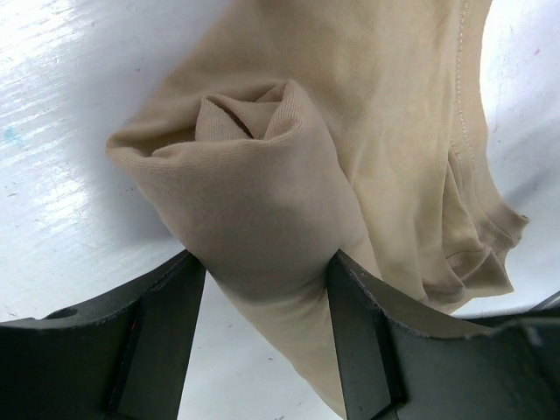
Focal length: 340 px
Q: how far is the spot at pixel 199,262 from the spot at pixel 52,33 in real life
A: 3.5 inches
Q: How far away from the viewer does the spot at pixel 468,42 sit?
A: 6.1 inches
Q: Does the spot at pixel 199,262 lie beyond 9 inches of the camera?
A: No
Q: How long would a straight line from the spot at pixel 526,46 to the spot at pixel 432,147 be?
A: 2.7 inches
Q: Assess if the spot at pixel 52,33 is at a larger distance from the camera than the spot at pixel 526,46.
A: No
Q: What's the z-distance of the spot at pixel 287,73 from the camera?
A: 5.1 inches
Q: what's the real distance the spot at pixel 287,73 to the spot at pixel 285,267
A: 2.9 inches
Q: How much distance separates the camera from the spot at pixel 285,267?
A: 5.2 inches
